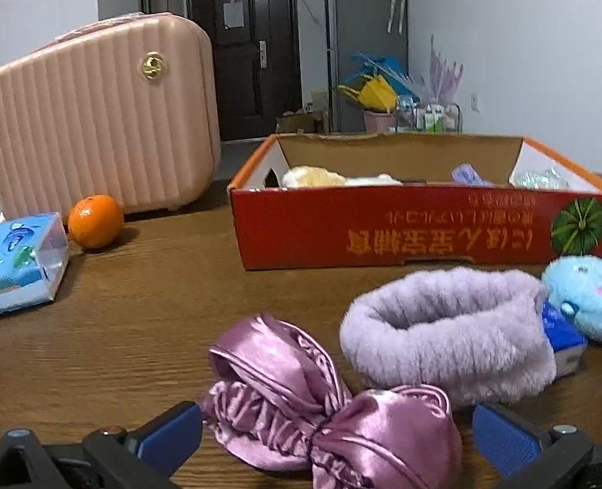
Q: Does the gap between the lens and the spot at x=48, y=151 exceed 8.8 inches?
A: Yes
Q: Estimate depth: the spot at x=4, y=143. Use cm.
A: Somewhere near 43.6 centimeters.
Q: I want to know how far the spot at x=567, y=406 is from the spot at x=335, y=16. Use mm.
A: Estimated: 3026 millimeters.
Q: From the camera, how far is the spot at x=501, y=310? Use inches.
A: 6.6 inches or so.
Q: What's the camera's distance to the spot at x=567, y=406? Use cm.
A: About 18.6 centimeters from the camera.
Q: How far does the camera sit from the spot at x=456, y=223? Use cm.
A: 31.8 centimeters.
